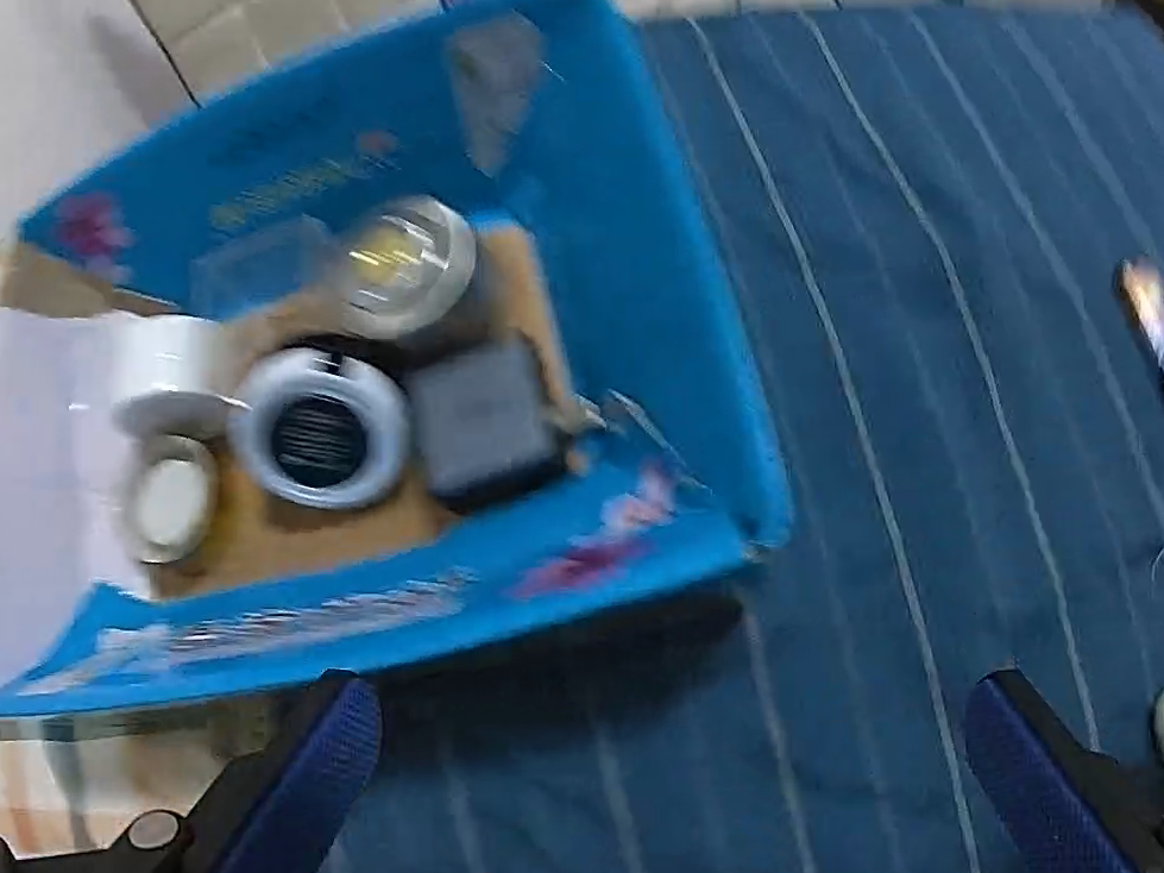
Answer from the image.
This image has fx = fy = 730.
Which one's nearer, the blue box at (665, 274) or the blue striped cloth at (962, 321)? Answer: blue box
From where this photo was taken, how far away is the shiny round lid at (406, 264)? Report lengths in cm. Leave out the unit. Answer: 26.9
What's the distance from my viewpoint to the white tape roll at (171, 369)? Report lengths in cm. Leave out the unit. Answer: 26.6
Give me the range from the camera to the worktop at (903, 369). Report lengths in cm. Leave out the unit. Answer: 29.7
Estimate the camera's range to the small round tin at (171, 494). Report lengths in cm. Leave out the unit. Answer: 28.2
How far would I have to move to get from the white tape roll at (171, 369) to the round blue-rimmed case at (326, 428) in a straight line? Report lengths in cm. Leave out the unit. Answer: 9.0
